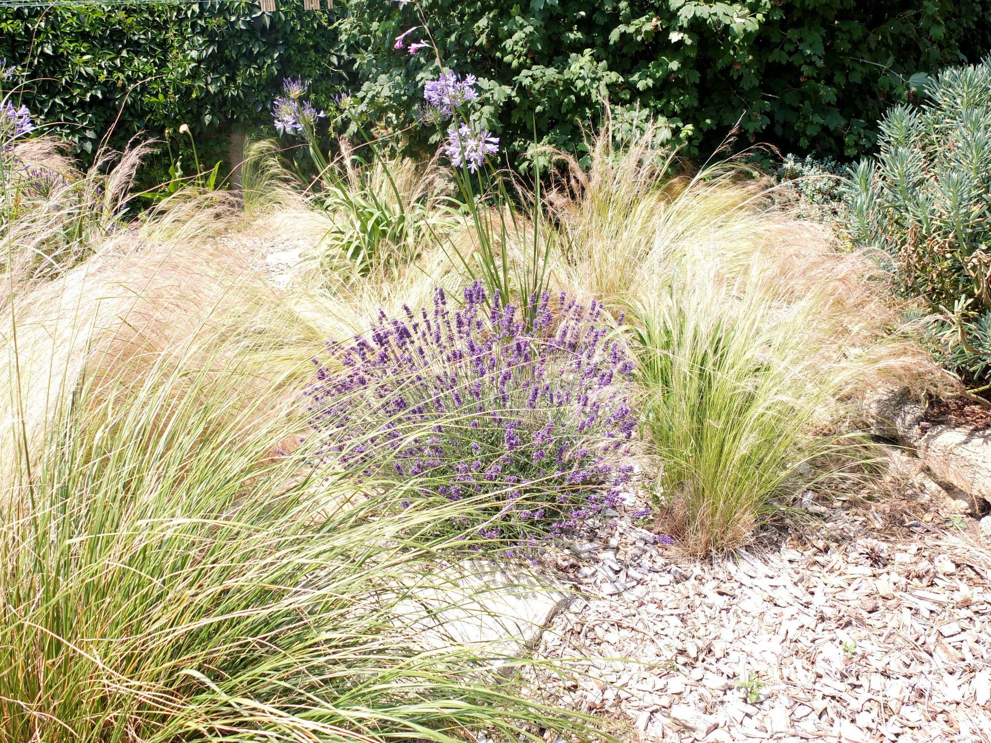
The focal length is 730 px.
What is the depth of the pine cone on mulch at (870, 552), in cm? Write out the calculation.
Edge pixels: (856, 549), (888, 549)
True size ≈ 10.5 cm
Size in pixels = 888 - 856 = 32 px
Distance from the camera = focal length * true size / size in pixels = 730 * 10.5 / 32 = 239.5 cm
